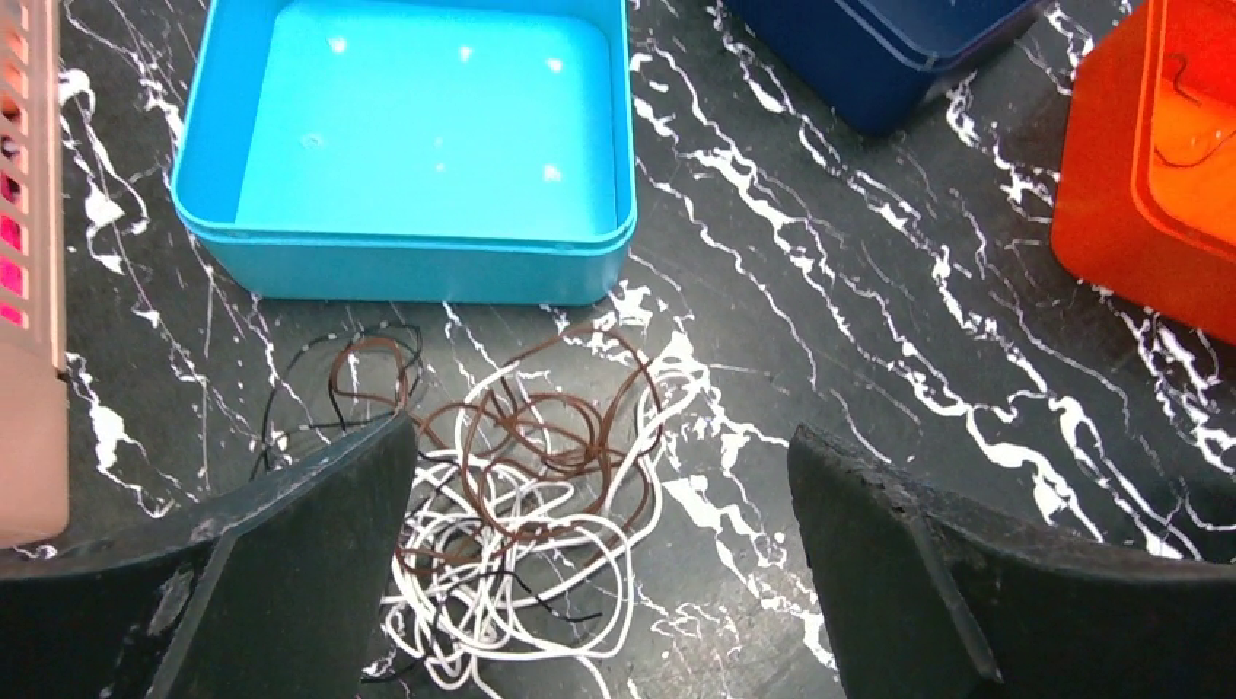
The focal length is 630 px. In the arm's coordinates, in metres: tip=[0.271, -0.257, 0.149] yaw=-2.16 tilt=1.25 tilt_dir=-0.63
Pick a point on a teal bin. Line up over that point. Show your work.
Teal bin: pixel (405, 171)
Going straight down, the gripper lands at: (554, 507)
Gap right in the image ≈ -0.081 m
Gap up in the image ≈ 0.165 m
Image right, in the arm's axes = (cos(yaw), sin(yaw)) = (cos(-2.16), sin(-2.16)) = (-0.556, -0.831)
Image up, in the arm's axes = (-sin(yaw), cos(yaw)) = (0.831, -0.556)
Move = gap right * image right + gap up * image up = -0.081 * (-0.556, -0.831) + 0.165 * (0.831, -0.556) = (0.182, -0.024) m
Target = tip + move = (0.271, -0.257) + (0.182, -0.024) = (0.453, -0.281) m
Length of the move = sqrt(0.182^2 + (-0.024)^2) = 0.184 m
Lined up to begin with (within 0.02 m)? 0.184 >= 0.02, so no
